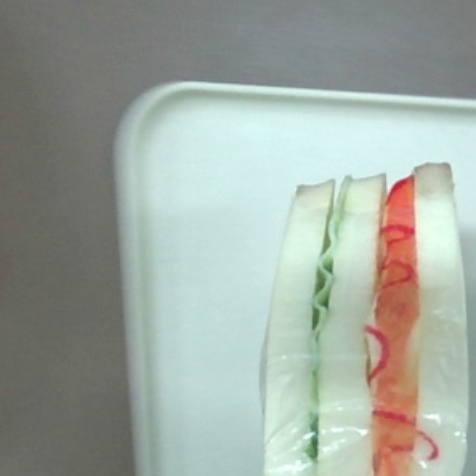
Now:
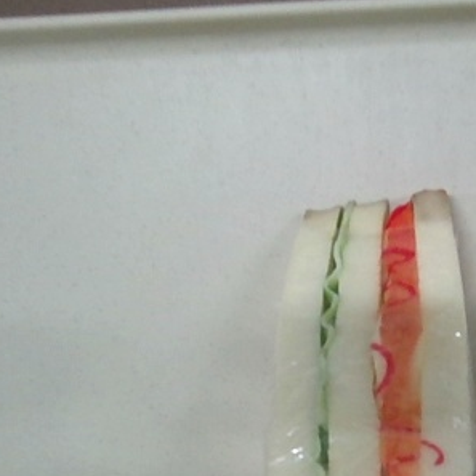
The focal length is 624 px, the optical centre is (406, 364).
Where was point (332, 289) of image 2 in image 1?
moved
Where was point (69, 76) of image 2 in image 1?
[328, 125]
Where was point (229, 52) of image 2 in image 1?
[444, 123]
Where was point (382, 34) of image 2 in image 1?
out of view
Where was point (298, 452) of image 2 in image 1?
moved
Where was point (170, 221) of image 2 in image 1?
hidden
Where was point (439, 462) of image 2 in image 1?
moved
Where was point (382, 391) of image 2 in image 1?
moved
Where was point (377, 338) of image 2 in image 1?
moved
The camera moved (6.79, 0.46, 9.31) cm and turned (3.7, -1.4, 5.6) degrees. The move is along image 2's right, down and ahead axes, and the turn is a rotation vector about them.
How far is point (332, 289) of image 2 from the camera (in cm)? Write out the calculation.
Same point in image 1: it moved, so can't triangulate
Estimated depth ~ 17.2 cm
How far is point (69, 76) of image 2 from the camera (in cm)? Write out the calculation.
Same point in image 1: (328, 125)
Lens distortion: small
Without the rotation = (328, 125) rotated by (-3.7, 1.4, -5.6) degrees = (325, 178)
Shift in x = 325 - 69 = 256 px
Pixels from centre = 325 - 406 = -81 px
Depth = (focal length * move right - pixels from centre * move ahead) / shift = (624 * 6.79 - (-81) * 9.31) / 256 = (4236.96 - (-754.11)) / 256 = 4991.07 / 256 = 19.5 cm
